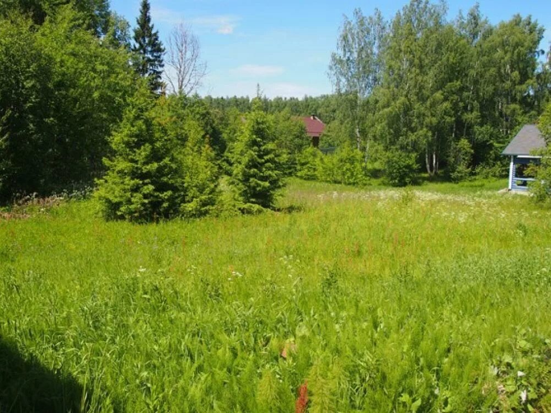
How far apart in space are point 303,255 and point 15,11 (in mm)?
26875

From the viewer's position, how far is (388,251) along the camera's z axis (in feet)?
26.2

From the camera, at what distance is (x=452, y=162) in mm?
40951

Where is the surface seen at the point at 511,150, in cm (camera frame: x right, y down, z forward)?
(1804, -426, 3158)

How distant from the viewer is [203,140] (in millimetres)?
17732

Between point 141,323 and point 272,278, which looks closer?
point 141,323

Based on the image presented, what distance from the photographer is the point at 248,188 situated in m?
13.8

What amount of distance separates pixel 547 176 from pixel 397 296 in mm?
17334

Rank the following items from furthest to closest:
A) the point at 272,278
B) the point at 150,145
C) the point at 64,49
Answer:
the point at 64,49
the point at 150,145
the point at 272,278

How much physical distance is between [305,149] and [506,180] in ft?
63.9

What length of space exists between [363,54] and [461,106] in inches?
434

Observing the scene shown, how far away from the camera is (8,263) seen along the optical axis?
7028mm

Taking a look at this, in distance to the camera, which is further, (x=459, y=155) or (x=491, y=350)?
(x=459, y=155)

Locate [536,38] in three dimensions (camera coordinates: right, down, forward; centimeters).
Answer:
(2615, -1687, 4143)

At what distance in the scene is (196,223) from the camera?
1180 centimetres

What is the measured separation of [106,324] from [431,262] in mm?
5165

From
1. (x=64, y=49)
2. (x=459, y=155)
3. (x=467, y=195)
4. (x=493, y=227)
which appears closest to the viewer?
(x=493, y=227)

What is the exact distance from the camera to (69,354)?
3581 millimetres

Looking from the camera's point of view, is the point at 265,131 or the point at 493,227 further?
the point at 265,131

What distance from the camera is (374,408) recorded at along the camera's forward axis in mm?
2913

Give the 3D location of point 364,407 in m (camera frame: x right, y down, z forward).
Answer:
(0.62, 1.41, 2.90)

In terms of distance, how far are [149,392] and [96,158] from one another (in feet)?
69.4

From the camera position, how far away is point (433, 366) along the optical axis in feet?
10.9
